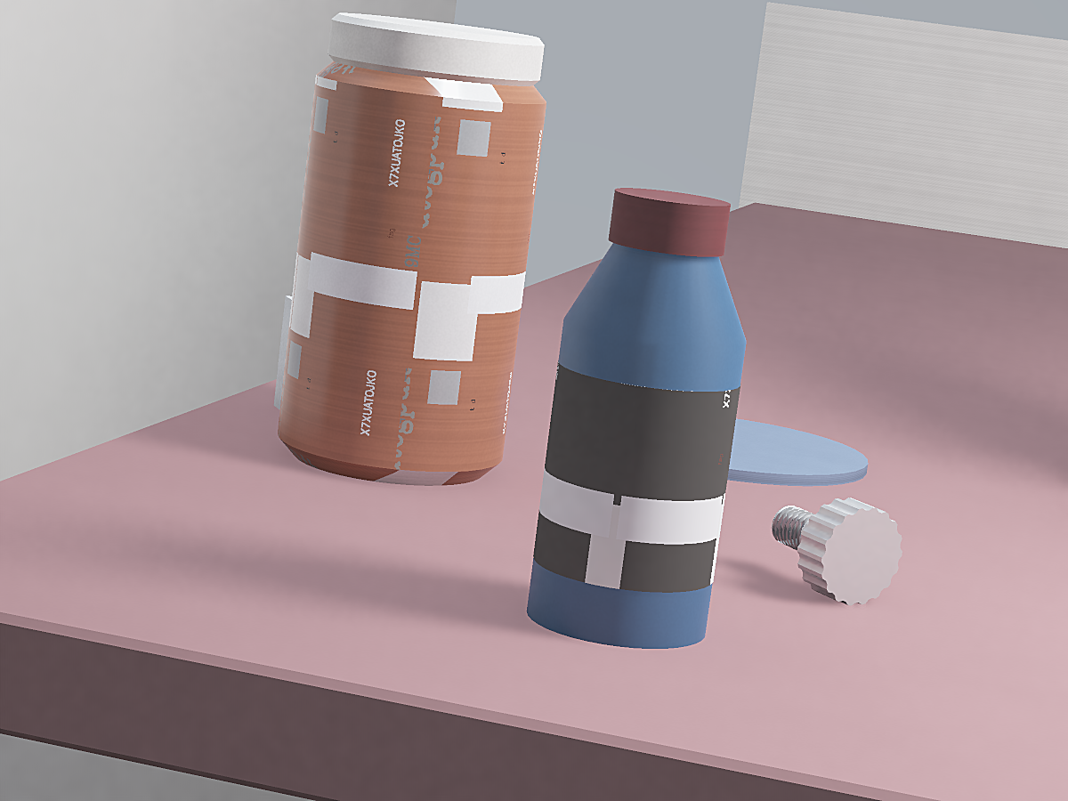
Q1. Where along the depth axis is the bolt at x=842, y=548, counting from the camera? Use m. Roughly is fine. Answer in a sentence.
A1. The bolt at x=842, y=548 sits 0.71 meters from the camera.

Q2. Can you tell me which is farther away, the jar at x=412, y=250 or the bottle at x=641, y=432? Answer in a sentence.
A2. When the jar at x=412, y=250 and the bottle at x=641, y=432 are compared by camera distance, the farther is the jar.

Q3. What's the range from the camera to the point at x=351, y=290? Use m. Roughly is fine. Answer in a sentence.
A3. In camera coordinates, the point at x=351, y=290 has a depth of 0.78 meters.

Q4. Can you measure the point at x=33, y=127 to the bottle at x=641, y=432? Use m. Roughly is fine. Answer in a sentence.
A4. Between the point at x=33, y=127 and the bottle at x=641, y=432, the distance is 0.76 meters.

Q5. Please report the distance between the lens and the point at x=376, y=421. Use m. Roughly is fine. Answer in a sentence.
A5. The point at x=376, y=421 is at a depth of 0.79 meters.

